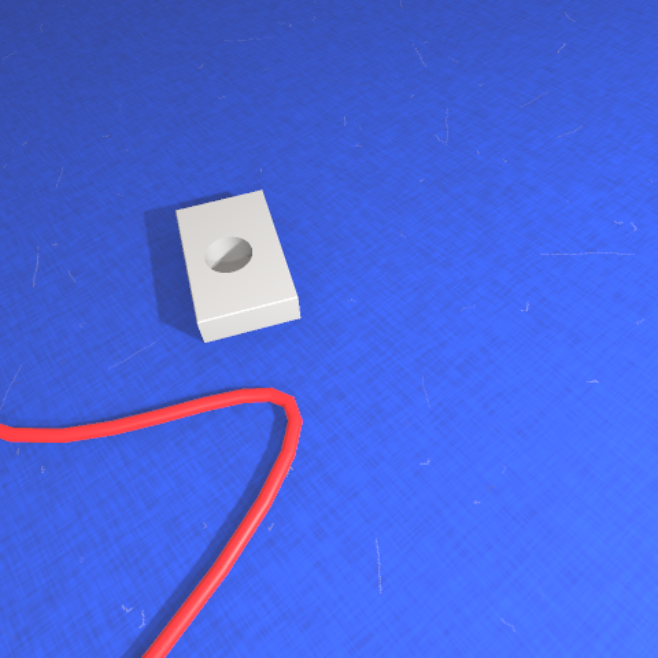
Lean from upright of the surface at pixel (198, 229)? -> Approximately 90 deg.
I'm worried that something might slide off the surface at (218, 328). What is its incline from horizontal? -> Approximately 90 deg.
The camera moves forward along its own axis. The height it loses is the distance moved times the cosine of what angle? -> Approximately 34 deg.
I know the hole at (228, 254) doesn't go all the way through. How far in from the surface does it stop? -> Approximately 1.2 cm.
